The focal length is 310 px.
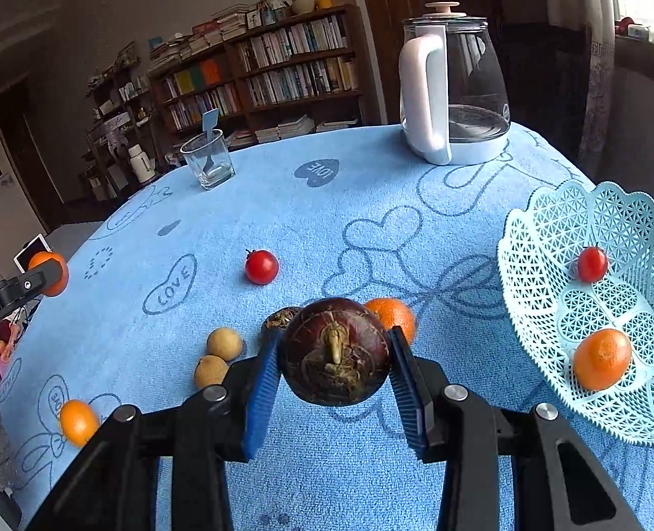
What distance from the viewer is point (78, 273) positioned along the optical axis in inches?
13.90

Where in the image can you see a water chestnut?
(336, 351)

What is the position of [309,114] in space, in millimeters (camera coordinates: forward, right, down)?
(1854, -115, -980)

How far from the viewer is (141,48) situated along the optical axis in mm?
1794

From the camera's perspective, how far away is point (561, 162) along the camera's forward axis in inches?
11.99

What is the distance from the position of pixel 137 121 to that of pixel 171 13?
2.967 feet

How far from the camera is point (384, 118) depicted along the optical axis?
180.1cm

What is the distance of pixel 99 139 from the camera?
163.1 cm

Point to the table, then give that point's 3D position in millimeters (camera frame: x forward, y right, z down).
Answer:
(336,209), at (319, 10, -58)

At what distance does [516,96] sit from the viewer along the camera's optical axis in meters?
1.052

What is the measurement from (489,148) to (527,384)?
292 mm

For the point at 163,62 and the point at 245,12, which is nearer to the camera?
the point at 245,12

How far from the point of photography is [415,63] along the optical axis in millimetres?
241

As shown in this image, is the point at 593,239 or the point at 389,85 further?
the point at 389,85

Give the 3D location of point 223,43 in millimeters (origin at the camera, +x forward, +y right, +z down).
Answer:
(1498, -657, -1380)

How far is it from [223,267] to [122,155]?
2171mm

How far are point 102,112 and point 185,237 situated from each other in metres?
3.214

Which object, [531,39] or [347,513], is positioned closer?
[347,513]

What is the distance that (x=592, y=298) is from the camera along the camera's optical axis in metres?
0.167
